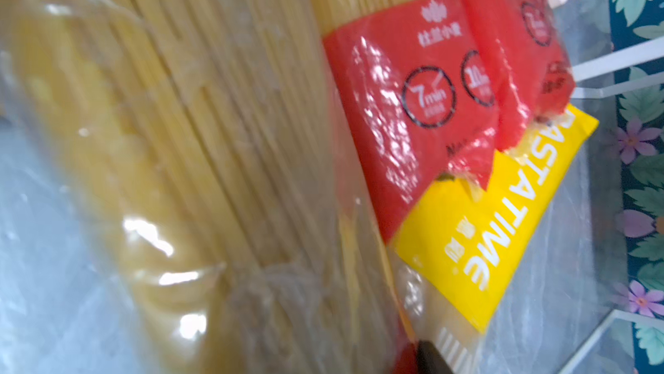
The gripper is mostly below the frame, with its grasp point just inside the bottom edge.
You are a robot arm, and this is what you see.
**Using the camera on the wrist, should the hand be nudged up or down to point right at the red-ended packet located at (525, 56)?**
Up

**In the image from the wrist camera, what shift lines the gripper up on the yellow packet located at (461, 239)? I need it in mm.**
Right 57 mm and up 6 mm

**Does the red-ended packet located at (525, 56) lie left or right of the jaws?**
Right

